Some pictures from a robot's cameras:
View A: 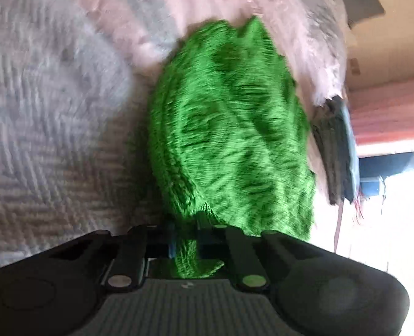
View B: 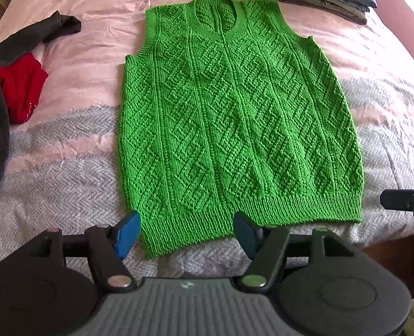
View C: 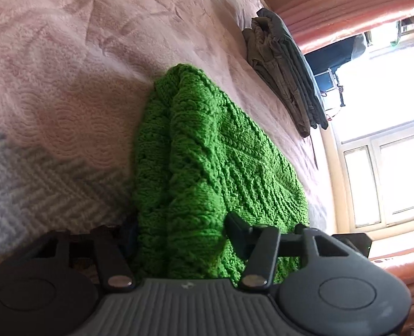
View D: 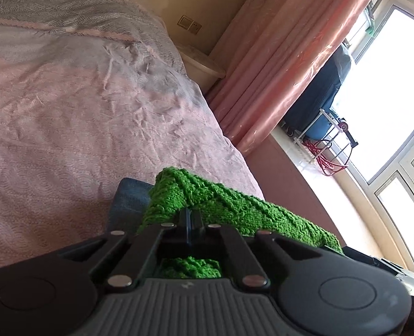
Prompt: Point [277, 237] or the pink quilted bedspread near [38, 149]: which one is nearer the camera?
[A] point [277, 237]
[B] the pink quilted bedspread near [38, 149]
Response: A

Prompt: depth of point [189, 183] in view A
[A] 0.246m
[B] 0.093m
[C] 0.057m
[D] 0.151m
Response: D

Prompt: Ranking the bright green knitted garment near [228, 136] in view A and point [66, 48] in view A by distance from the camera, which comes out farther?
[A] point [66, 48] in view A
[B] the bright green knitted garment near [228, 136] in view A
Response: B

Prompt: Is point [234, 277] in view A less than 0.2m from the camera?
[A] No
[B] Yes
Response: B

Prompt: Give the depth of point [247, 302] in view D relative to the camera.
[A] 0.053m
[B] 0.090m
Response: A

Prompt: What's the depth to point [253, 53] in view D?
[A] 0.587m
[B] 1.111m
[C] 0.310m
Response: B

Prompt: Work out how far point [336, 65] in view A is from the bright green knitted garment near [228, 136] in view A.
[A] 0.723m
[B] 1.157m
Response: B

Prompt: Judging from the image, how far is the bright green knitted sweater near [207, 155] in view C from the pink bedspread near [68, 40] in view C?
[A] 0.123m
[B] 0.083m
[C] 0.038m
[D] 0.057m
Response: A

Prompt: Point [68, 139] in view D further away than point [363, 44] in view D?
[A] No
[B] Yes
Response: A

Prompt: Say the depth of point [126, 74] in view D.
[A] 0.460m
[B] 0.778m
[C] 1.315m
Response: A

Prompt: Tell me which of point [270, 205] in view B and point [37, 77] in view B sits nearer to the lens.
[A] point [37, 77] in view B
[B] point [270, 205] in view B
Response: B

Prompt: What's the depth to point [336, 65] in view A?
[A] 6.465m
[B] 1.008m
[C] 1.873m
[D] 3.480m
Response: B

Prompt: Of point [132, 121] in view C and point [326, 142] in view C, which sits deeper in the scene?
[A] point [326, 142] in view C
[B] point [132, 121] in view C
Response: A

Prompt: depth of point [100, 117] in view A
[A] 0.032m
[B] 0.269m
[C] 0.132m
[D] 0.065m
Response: C

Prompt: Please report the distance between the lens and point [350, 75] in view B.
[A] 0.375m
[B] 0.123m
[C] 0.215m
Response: A

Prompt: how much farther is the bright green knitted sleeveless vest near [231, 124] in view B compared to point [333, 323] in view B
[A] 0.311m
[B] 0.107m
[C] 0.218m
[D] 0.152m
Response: A

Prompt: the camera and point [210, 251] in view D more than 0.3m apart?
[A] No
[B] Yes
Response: A

